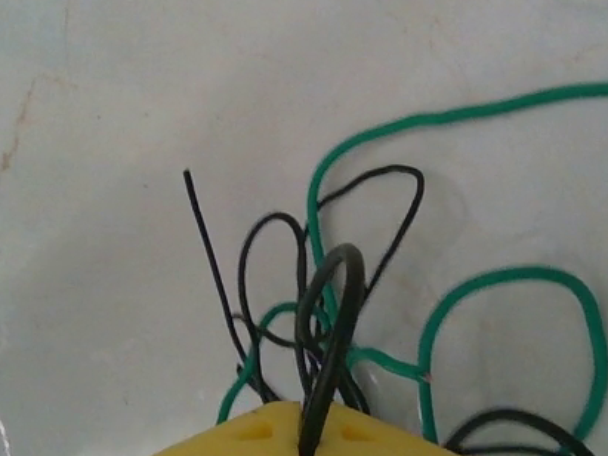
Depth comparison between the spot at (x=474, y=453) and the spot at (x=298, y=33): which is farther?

spot at (x=298, y=33)

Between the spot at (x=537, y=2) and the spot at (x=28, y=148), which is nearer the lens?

spot at (x=537, y=2)

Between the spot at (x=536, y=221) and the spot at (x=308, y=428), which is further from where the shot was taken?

spot at (x=536, y=221)

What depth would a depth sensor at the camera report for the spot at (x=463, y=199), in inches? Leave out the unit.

5.6

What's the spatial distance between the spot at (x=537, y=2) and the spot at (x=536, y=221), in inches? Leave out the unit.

2.0

